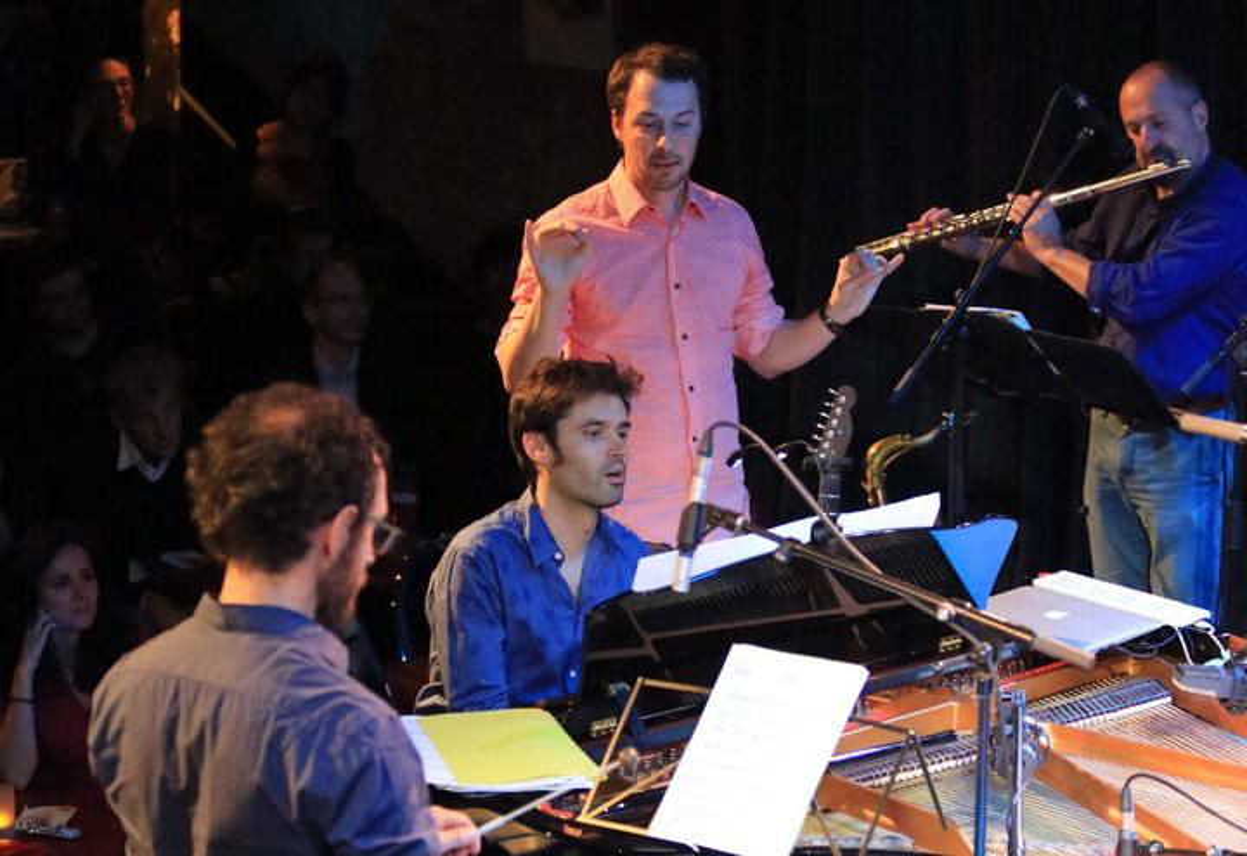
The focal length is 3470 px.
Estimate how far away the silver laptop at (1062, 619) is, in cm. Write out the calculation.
Edge pixels: (991, 596), (1134, 639)
Real size parallel to the image plane ≈ 27.8 cm
Apparent size = √((1134 − 991)² + (639 − 596)²) = 149 px
Distance from the camera = focal length × real size ÷ apparent size = 3470 × 27.8 ÷ 149 = 647.4 cm
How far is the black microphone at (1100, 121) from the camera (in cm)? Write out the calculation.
Edge pixels: (1063, 85), (1128, 158)
Real size parallel to the image plane ≈ 24.9 cm
Apparent size = √((1128 − 1063)² + (158 − 85)²) = 98 px
Distance from the camera = focal length × real size ÷ apparent size = 3470 × 24.9 ÷ 98 = 881.7 cm
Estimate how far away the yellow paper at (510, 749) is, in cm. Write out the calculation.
Edge pixels: (402, 717), (596, 771)
Real size parallel to the image plane ≈ 31.0 cm
Apparent size = √((596 − 402)² + (771 − 717)²) = 201 px
Distance from the camera = focal length × real size ÷ apparent size = 3470 × 31.0 ÷ 201 = 535.2 cm
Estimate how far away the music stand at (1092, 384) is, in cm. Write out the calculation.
Edge pixels: (1024, 333), (1178, 426)
Real size parallel to the image plane ≈ 43.9 cm
Apparent size = √((1178 − 1024)² + (426 − 333)²) = 180 px
Distance from the camera = focal length × real size ÷ apparent size = 3470 × 43.9 ÷ 180 = 846.3 cm
